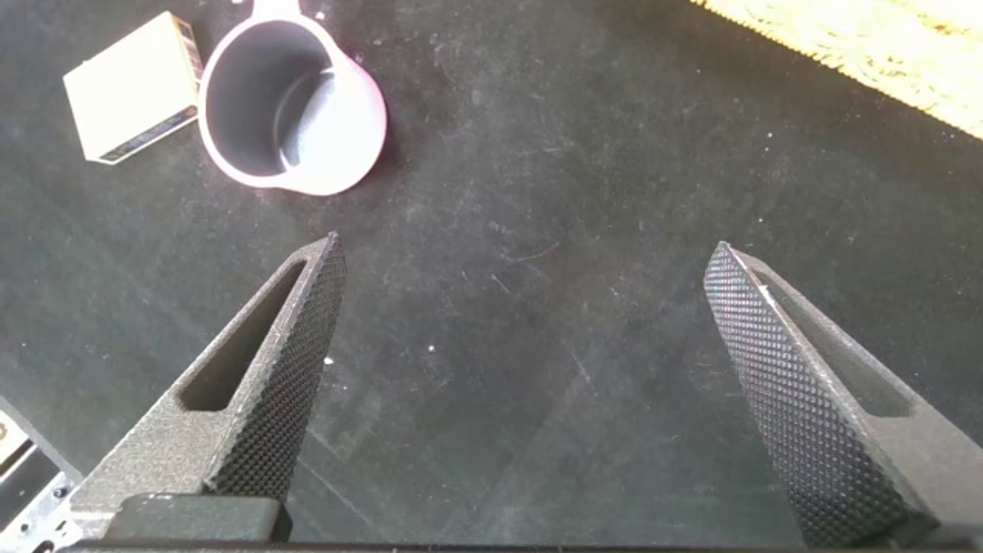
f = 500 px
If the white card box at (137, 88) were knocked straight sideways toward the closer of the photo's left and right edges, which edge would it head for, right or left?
left
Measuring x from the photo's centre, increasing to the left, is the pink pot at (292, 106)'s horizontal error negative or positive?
positive
